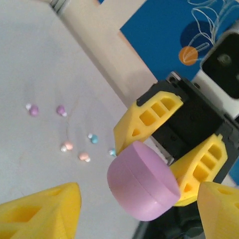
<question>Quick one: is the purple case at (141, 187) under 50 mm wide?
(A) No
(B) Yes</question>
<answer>B</answer>
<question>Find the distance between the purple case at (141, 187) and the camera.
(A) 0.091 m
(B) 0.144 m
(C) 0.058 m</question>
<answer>A</answer>
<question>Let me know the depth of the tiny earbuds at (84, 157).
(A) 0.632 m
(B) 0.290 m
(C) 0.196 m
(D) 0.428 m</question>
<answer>D</answer>
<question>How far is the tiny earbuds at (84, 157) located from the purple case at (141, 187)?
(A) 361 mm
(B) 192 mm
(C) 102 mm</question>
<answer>A</answer>
